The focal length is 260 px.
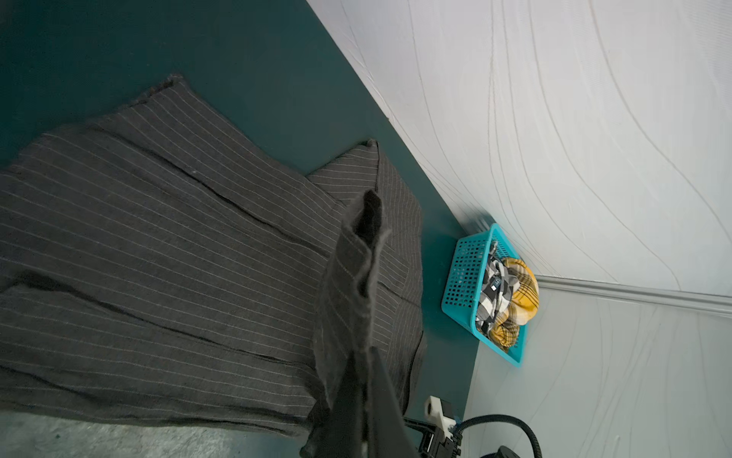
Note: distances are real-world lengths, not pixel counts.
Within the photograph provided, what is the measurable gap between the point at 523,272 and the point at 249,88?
0.747 metres

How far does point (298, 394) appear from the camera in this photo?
38.1cm

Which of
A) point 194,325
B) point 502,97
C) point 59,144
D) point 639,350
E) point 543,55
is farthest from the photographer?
point 639,350

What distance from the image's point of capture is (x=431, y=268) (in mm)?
619

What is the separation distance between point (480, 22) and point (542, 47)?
87mm

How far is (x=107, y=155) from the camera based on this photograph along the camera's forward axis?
0.256 meters

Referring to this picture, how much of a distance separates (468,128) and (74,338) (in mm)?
594

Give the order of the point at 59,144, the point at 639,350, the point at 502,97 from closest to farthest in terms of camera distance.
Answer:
1. the point at 59,144
2. the point at 502,97
3. the point at 639,350

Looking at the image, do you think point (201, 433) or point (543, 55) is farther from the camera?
point (543, 55)

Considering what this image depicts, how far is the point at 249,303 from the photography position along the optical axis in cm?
34.3

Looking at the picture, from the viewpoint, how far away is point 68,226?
23.9cm

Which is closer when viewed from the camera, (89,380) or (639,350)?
(89,380)

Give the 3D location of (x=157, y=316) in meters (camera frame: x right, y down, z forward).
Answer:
(-0.224, 0.096, 0.279)

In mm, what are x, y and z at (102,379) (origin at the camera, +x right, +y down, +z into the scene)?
(-255, 143, 251)

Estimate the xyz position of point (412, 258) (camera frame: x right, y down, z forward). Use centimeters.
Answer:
(11.1, 7.2, 56.8)

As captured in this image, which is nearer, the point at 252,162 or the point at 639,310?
the point at 252,162

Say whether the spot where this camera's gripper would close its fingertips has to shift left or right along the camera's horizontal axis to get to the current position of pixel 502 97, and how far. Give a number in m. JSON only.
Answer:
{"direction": "right", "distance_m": 0.226}

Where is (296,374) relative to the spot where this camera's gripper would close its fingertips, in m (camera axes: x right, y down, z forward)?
(-0.097, 0.160, 0.287)

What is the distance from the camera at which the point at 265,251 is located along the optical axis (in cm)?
35.9

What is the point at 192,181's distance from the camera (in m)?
0.302

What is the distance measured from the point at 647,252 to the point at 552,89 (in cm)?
44.8

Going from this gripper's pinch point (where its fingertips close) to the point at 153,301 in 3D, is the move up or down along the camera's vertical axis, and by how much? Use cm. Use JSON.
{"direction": "down", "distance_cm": 2.8}

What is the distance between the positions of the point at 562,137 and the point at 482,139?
124 mm

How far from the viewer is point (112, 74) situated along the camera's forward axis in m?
0.261

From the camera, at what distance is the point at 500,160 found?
0.510m

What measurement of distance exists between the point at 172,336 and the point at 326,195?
0.863ft

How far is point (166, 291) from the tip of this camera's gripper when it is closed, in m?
0.288
